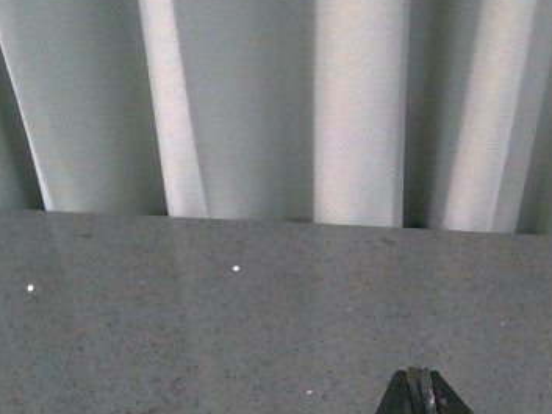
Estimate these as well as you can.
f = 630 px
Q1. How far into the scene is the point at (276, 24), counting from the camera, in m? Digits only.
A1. 0.549

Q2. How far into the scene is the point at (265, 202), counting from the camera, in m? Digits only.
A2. 0.636

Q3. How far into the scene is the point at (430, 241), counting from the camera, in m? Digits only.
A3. 0.589

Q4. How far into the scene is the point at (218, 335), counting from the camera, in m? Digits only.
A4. 0.481

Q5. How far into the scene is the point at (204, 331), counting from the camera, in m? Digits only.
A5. 0.485

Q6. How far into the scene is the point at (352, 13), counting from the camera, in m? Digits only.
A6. 0.506

